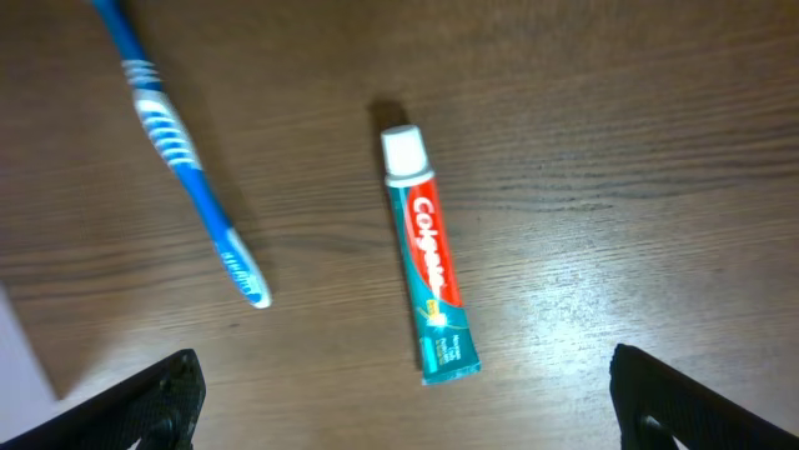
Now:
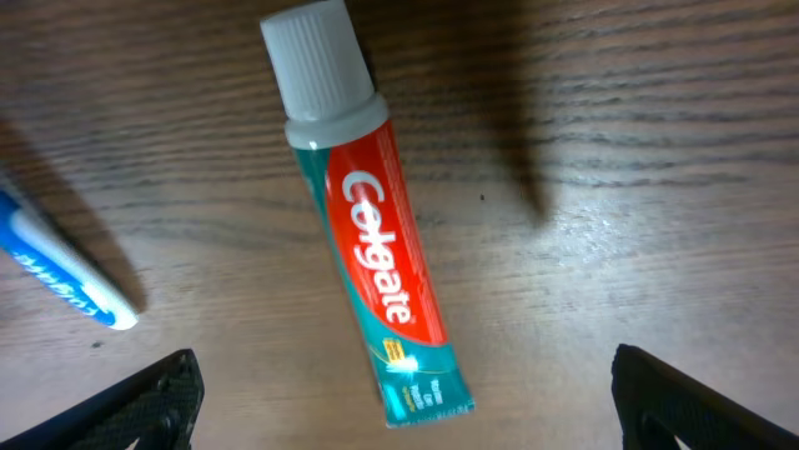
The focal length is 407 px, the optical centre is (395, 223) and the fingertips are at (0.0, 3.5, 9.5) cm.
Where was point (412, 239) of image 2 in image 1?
[444, 238]
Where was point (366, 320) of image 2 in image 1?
[417, 285]
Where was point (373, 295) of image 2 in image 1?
[423, 267]
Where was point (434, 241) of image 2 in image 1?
[453, 245]
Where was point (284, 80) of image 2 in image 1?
[389, 158]
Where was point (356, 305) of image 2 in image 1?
[412, 277]
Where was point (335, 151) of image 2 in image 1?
[411, 188]
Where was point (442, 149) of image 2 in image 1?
[458, 192]
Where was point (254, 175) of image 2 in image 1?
[358, 208]
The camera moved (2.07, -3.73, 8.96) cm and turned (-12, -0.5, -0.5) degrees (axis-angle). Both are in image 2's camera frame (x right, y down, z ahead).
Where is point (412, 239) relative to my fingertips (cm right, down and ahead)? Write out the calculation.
In image 1: (444, 238)
Lens distortion: small
Corrected for the turn = (444, 238) rotated by (12, 0.5, 0.5) degrees = (449, 152)
Shift in y = 152 − 239 = -87 px
Pixels from centre = 152 − 223 = -71 px
Depth = (focal length × move down − pixels from centre × move ahead) / shift = (407 × (-3.73) − (-71) × 8.96) / (-87) = (-1518.11 − (-636.16)) / (-87) = -881.95 / (-87) = 10.1 cm
Right of the camera = (x − centre x) × depth / focal length = (412 − 395) × 10.1 / 407 = 0.4 cm
Down from the camera = (y − centre y) × depth / focal length = (239 − 223) × 10.1 / 407 = 0.4 cm
Offset = (right, down, depth) − fingertips = (0.4, 0.4, 10.1) − (0.0, 3.5, 9.5) = (0.4, -3.1, 0.6) cm
Is that point where the fingertips would close? no
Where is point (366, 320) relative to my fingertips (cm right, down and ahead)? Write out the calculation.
In image 1: (417, 285)
Lens distortion: small
Corrected for the turn = (417, 285) rotated by (12, 0.5, 0.5) degrees = (420, 199)
Shift in y = 199 − 320 = -121 px
Pixels from centre = 199 − 223 = -24 px
Depth = (focal length × move down − pixels from centre × move ahead) / shift = (407 × (-3.73) − (-24) × 8.96) / (-121) = (-1518.11 − (-215.04)) / (-121) = -1303.07 / (-121) = 10.8 cm
Right of the camera = (x − centre x) × depth / focal length = (366 − 395) × 10.8 / 407 = -0.8 cm
Down from the camera = (y − centre y) × depth / focal length = (320 − 223) × 10.8 / 407 = 2.6 cm
Offset = (right, down, depth) − fingertips = (-0.8, 2.6, 10.8) − (0.0, 3.5, 9.5) = (-0.8, -0.9, 1.3) cm
Is that point where the fingertips would close? maybe
